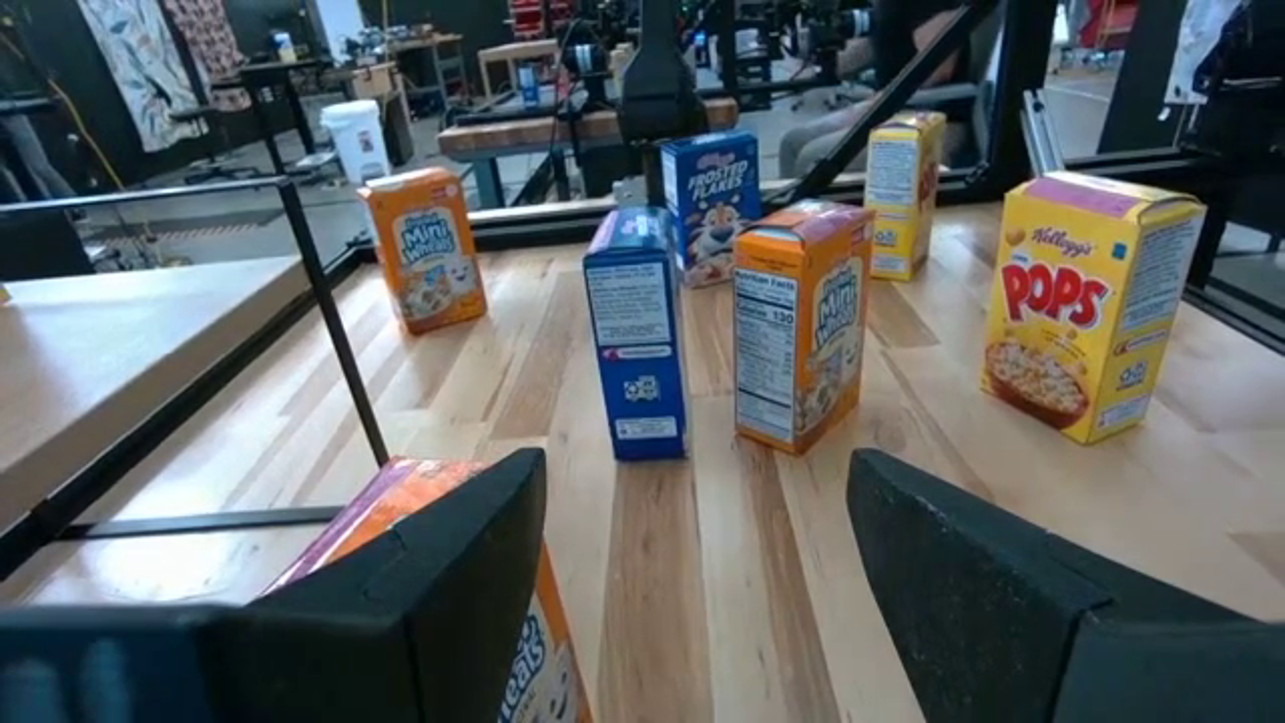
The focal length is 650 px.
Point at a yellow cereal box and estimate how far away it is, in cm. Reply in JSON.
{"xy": [1099, 233], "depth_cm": 30.2}
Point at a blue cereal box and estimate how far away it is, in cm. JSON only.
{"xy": [631, 274], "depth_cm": 31.5}
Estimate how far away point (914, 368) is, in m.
0.427
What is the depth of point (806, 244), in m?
0.303
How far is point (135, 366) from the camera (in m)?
0.196
